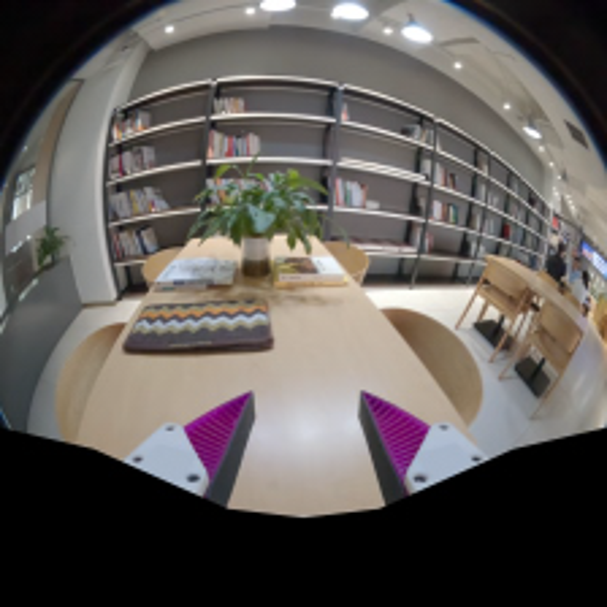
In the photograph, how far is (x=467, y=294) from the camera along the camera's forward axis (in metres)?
2.571

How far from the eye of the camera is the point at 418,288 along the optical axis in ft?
8.465

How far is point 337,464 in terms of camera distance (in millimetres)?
265

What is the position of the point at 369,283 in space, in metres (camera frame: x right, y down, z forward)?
(0.721, -0.214, 2.528)

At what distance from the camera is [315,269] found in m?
0.742

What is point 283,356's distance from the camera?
17.95 inches

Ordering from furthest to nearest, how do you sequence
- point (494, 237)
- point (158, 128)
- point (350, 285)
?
point (494, 237) → point (158, 128) → point (350, 285)

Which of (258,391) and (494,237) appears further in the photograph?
(494,237)

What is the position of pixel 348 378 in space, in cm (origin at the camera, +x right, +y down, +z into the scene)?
(8.1, 13.7, 41.4)

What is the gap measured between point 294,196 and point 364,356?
1.426 feet

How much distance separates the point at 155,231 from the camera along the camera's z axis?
6.412 feet

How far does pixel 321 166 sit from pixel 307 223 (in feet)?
5.833

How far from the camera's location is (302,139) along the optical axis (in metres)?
1.797

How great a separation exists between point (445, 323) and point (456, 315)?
27.1 centimetres

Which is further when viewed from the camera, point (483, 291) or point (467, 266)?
point (467, 266)

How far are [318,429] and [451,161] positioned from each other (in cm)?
307.5

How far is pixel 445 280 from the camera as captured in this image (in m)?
2.825

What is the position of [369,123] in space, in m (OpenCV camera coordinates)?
(0.654, -1.781, 1.776)

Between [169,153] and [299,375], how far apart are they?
7.473ft

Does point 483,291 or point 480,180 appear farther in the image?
point 480,180

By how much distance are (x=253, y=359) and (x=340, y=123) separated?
6.405 feet

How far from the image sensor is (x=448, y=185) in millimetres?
2077

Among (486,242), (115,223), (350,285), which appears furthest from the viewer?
(486,242)
